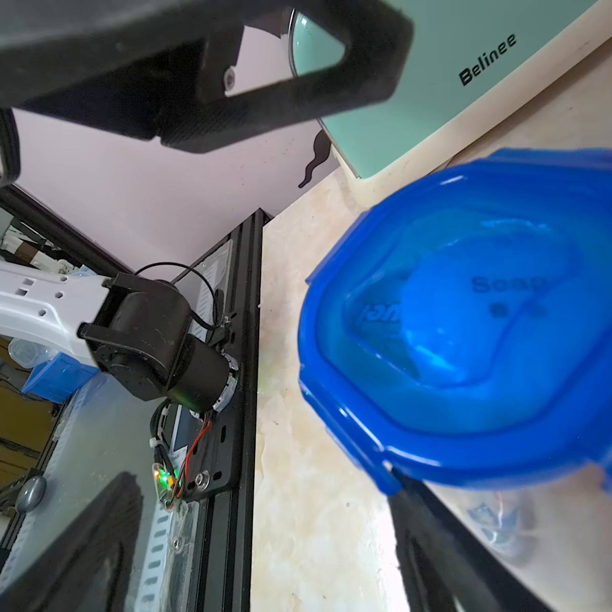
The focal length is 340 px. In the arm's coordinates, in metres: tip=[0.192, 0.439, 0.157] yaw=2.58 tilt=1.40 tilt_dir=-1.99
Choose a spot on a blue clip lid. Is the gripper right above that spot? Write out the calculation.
Blue clip lid: at (484, 309)
Going straight down, the gripper lands at: (454, 601)
Offset right in the image: about 0.069 m
Offset up in the image: about 0.025 m
Image right, in the arm's axes = (cos(yaw), sin(yaw)) = (cos(2.58), sin(2.58)) = (-0.846, 0.533)
Image up, in the arm's axes = (-sin(yaw), cos(yaw)) = (-0.533, -0.846)
Move = offset right * image right + offset up * image up = 0.069 * (-0.846, 0.533) + 0.025 * (-0.533, -0.846) = (-0.072, 0.016) m
Target = tip + move = (0.192, 0.439) + (-0.072, 0.016) = (0.120, 0.455) m
Length of the move = sqrt((-0.072)^2 + 0.016^2) = 0.074 m
Lined up (within 0.02 m)? 0.074 >= 0.02, so no
